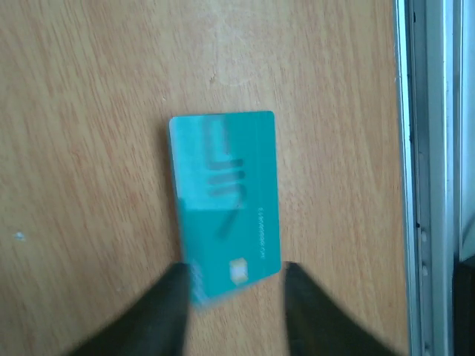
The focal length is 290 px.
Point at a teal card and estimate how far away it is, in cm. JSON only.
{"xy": [223, 152], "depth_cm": 12.6}
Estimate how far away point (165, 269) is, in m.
0.131
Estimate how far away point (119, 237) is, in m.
0.121
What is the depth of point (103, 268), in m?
0.120
